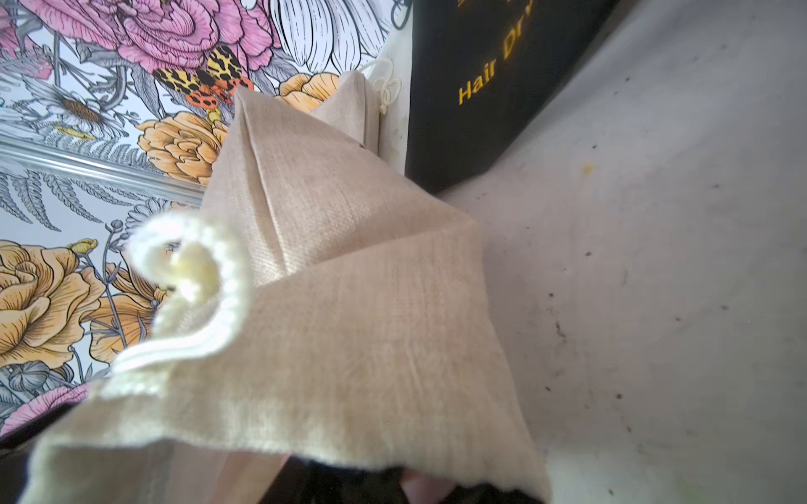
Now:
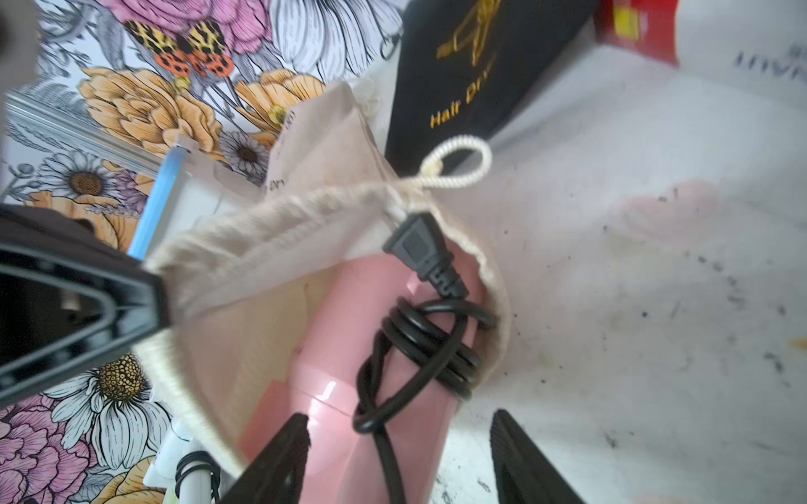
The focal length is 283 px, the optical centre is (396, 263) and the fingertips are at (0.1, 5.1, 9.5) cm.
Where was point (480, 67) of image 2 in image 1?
[518, 2]
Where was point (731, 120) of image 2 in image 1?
out of view
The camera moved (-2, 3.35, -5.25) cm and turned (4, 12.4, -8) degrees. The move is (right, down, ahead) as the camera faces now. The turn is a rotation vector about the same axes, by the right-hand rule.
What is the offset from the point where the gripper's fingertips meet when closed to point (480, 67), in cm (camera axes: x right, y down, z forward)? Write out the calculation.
Match in image 1: (518, 2)
Lens distortion: small
Without the rotation = (518, 2) rotated by (-4, -12.4, 8) degrees = (475, 66)
Shift in x = 475 − 480 = -5 px, too small to triangulate
Depth ≈ 23.8 cm
Right of the camera ≈ 7.1 cm
Down from the camera ≈ -15.4 cm
Offset = (right, down, depth) − fingertips = (7.1, -15.4, 23.8) − (0.1, 5.1, 9.5) = (7.0, -20.5, 14.3) cm
Between the fingers? no
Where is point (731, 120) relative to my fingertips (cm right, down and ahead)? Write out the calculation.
Match in image 1: out of view, so can't triangulate
Depth ≈ 12.6 cm
Right of the camera ≈ 15.0 cm
Down from the camera ≈ -6.0 cm
Offset = (right, down, depth) − fingertips = (15.0, -6.0, 12.6) − (0.1, 5.1, 9.5) = (14.9, -11.1, 3.1) cm
Between the fingers? no
